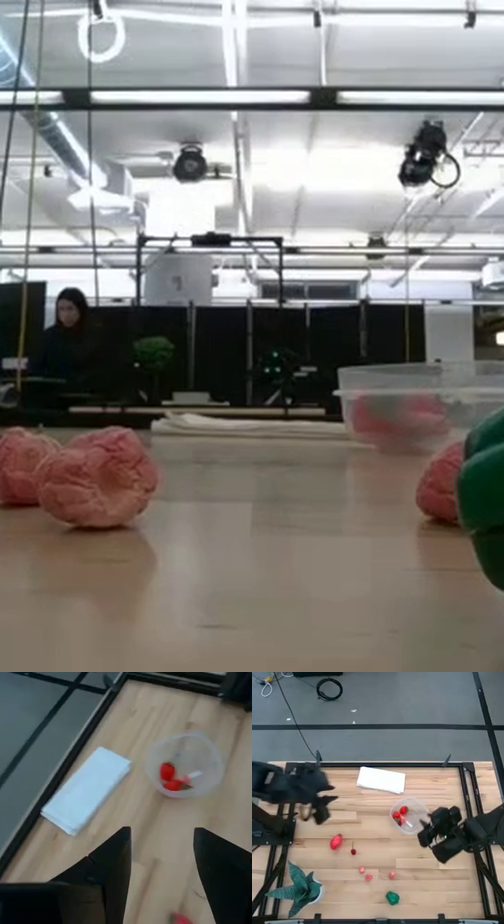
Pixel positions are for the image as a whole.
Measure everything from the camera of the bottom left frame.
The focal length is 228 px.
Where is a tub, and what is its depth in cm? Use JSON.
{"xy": [186, 764], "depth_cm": 58.5}
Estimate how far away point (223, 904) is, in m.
0.08
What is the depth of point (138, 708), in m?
0.69
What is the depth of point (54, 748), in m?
1.73
